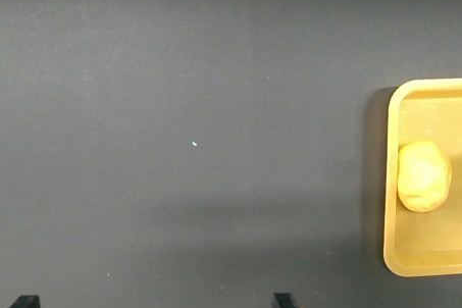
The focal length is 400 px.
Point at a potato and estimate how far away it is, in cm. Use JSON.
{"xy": [422, 175], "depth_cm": 49.2}
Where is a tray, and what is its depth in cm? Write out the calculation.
Location: (445, 253)
Edge pixels: (443, 79), (443, 274)
Apparent size = 274 - 79 = 195 px
Real size ≈ 26.5 cm
Distance = focal length * real size / apparent size = 400 * 26.5 / 195 = 54.4 cm
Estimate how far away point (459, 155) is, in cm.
53.8
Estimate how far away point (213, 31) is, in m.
0.51
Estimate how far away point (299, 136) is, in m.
0.53
